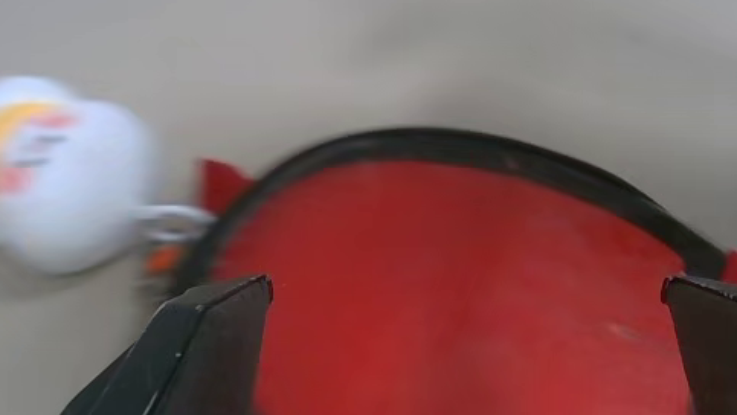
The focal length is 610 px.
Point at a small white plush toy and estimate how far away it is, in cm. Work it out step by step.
Position in the image: (46, 176)
Endpoints: (21, 260), (75, 94)
Span in the image = sqrt((75 - 21)^2 + (260 - 94)^2) = 175 px
Real span: about 5.6 cm
Depth = focal length * real span / span in the image = 610 * 5.6 / 175 = 19.5 cm
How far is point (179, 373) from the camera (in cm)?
6.7
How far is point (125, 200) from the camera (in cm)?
19.5
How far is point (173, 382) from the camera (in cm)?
6.5
